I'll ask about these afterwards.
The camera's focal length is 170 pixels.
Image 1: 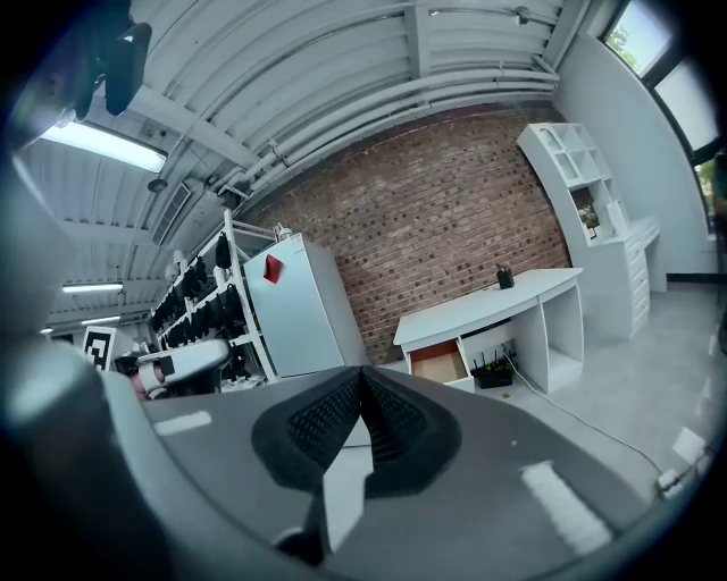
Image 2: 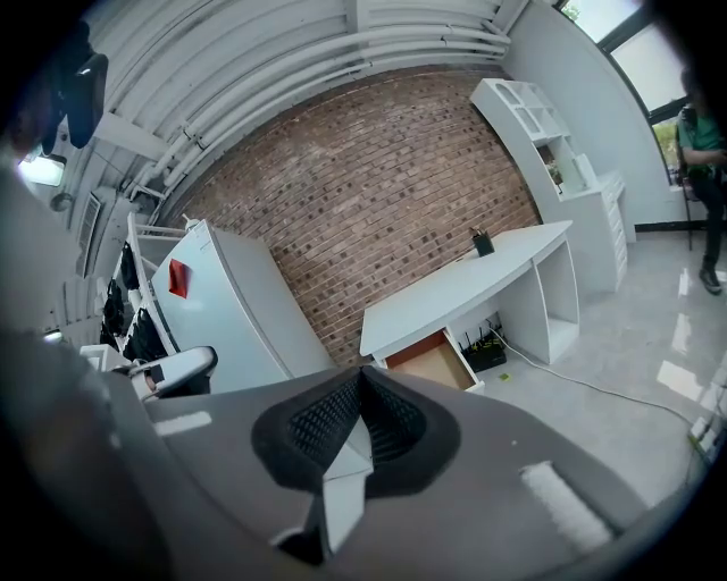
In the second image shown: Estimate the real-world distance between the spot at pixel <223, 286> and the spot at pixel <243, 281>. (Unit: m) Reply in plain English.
Best guess: 0.10 m.
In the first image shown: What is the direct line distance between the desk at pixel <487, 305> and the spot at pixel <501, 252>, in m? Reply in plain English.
roughly 0.70 m
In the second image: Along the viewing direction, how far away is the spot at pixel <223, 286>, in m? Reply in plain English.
Somewhere near 0.56 m.
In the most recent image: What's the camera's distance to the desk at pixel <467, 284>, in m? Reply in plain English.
That's 0.69 m.
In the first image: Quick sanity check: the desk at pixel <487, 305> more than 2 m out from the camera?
No
